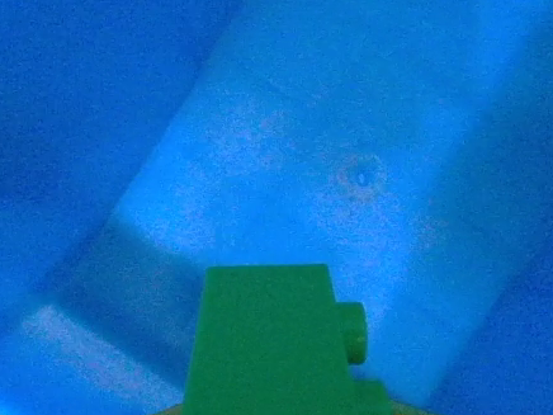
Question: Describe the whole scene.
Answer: A solid green block with a round stud on its right side rises from the bottom edge of the view. Behind it is a blurry blue surface with lighter and darker diagonal bands and a small ring-like mark right of centre.

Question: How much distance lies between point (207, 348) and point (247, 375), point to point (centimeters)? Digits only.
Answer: 0.7

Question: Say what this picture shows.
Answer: A green toy-brick-like block with a round stud on its side is seen close up against a blue, blurry background.

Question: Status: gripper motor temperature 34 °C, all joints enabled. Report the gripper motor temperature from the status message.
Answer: 34 °C

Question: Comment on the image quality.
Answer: The image is grainy, with a strong blue cast and a blurry background.

